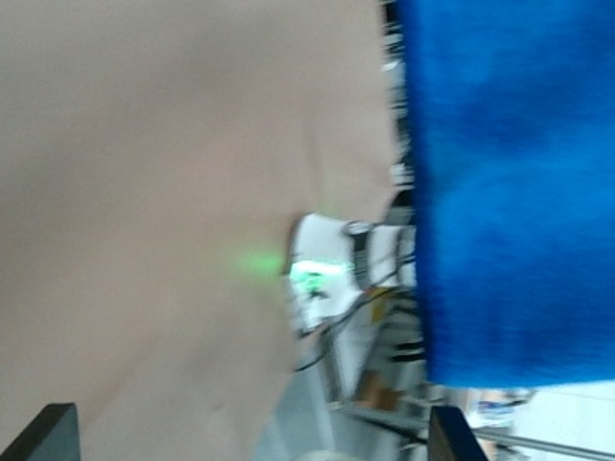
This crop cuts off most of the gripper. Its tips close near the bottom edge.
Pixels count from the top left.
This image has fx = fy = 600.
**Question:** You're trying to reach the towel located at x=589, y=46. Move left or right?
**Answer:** My answer: right.

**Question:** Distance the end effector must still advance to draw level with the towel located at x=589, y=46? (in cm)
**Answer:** 4.0 centimeters ahead.

